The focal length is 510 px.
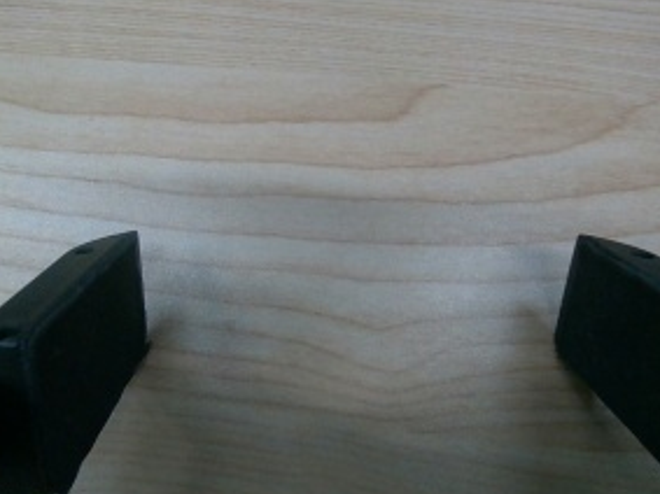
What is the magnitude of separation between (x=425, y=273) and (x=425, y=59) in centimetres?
6.3

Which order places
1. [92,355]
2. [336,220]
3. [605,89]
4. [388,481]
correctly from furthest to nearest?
[605,89], [336,220], [388,481], [92,355]

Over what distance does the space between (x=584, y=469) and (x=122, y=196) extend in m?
0.108

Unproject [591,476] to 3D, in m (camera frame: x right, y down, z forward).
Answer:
(0.046, 0.041, 0.093)

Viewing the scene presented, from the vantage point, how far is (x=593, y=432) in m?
0.097

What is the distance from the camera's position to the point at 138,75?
0.427ft

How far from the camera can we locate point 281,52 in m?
0.136

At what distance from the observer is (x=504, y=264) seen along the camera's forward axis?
0.364 feet

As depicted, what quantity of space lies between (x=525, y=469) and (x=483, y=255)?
0.140 feet

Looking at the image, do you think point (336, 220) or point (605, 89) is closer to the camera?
point (336, 220)

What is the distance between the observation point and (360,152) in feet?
0.401

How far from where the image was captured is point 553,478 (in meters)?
0.093

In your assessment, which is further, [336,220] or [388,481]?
[336,220]

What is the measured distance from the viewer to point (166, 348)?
99 mm

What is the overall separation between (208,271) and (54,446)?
0.163ft

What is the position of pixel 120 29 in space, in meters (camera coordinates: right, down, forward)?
(-0.059, -0.061, 0.138)

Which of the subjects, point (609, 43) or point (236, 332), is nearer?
point (236, 332)

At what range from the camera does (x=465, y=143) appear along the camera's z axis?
0.410ft

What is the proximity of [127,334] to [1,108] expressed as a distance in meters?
0.083

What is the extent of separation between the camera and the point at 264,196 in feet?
0.379

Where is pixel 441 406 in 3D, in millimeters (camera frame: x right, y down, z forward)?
(21, 30, 97)

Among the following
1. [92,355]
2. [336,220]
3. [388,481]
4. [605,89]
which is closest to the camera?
[92,355]
